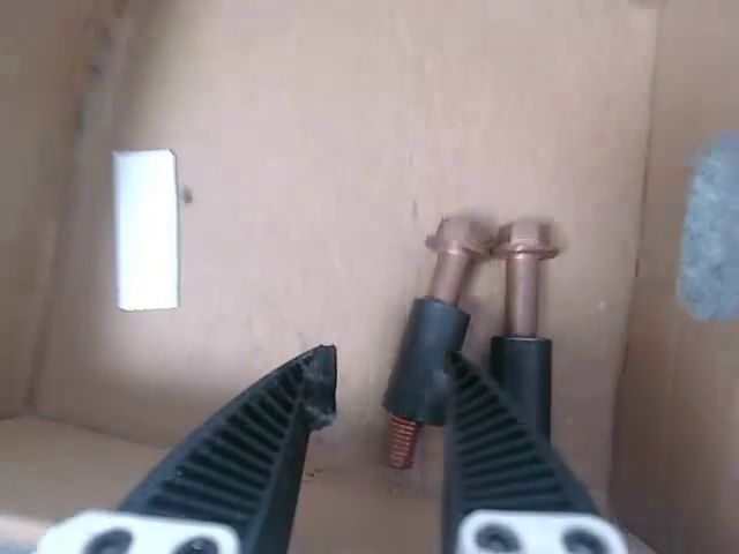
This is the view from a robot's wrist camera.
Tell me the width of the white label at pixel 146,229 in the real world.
1.9 cm
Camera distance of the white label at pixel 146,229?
16.7 cm
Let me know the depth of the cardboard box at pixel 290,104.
17.6 cm
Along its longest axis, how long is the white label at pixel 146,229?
5.2 cm
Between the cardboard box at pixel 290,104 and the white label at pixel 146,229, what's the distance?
6.3 cm
